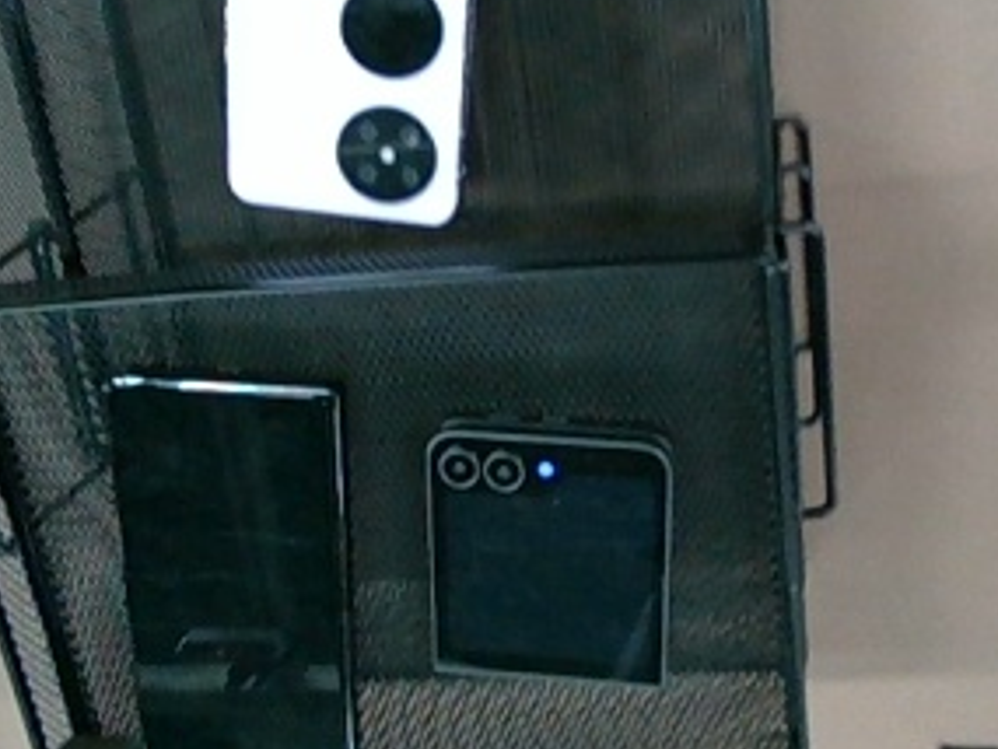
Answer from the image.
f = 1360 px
If the arm swaps the places of the square black folded phone at [548, 554] and the lavender-white phone at [348, 78], which way does the square black folded phone at [548, 554] travel in the image, right or left?
1: right 2: left
Answer:
2: left
If the robot shifts sideways to the camera's left, does it go away from or toward the lavender-white phone at [348, 78]?
1: toward 2: away from
Answer:
1: toward
A vertical partition drawn in the image halfway between the square black folded phone at [548, 554] and the slim black bar phone at [232, 593] splits the picture in two. Which part holds the square black folded phone at [548, 554]: right or left?
1: left 2: right
Answer:
2: right
If the slim black bar phone at [232, 593] were nudged toward the picture's centre line, which way would it travel, right or left?
1: left 2: right
Answer:
2: right
